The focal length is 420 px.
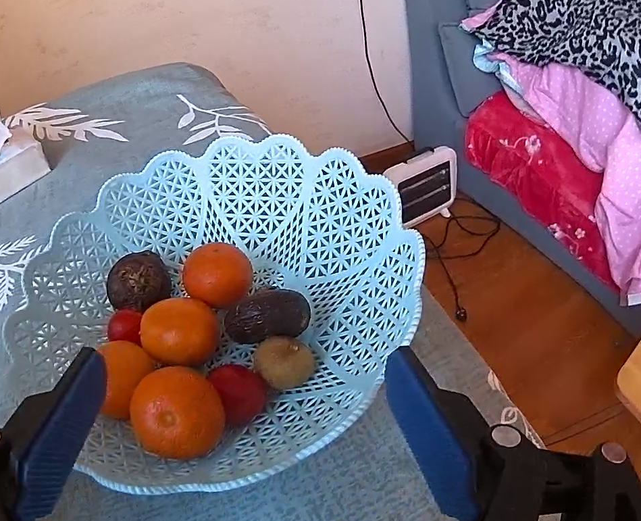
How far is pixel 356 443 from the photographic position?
0.169 m

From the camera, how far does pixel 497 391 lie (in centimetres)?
19.6

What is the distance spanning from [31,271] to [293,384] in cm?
16.2

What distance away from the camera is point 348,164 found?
0.229 m

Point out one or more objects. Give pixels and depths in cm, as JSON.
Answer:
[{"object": "light blue lattice basket", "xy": [281, 180], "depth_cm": 25.9}, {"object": "small heater", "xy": [426, 186], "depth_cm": 133.4}, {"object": "kiwi", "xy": [284, 362], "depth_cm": 18.4}, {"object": "avocado", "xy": [267, 316], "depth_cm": 18.9}, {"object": "dark round fruit", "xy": [139, 279], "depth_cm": 22.4}]

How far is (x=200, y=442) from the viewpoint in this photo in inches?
5.71

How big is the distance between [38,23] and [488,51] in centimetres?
136.8

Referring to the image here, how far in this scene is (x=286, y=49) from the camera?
1.228 metres

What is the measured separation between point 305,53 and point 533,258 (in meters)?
1.011

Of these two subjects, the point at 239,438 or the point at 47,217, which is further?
the point at 47,217

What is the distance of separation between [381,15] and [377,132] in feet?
1.526

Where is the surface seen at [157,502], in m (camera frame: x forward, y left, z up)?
(0.155, 0.069, -0.112)

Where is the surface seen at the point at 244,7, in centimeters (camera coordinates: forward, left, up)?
(108.6, 20.1, 77.1)

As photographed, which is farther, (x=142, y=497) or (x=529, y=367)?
(x=529, y=367)

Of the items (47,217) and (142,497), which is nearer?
(142,497)

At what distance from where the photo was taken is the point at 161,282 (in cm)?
23.2

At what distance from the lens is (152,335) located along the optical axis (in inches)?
7.42

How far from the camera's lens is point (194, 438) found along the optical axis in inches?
5.66
